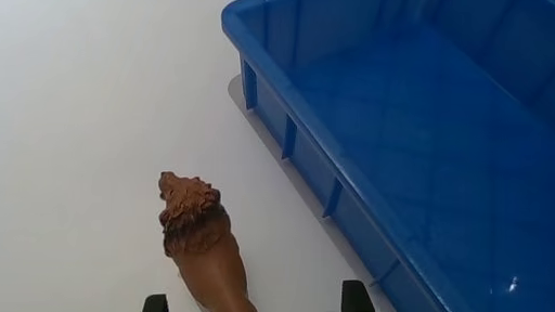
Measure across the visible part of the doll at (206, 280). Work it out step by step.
Actual span: about 2.7 cm
Opposite edges: (186, 287), (244, 268)
Span in the image = sqrt((244 - 186)^2 + (287 - 268)^2) = 61 px
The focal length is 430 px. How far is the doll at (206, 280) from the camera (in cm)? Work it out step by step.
Distance from the camera = focal length * actual span / span in the image = 430 * 2.7 / 61 = 19.0 cm
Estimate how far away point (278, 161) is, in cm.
27.1
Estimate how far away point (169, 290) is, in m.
0.229
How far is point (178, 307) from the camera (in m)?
0.225
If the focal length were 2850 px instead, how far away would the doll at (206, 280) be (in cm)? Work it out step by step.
Distance from the camera = focal length * actual span / span in the image = 2850 * 2.7 / 61 = 126.1 cm
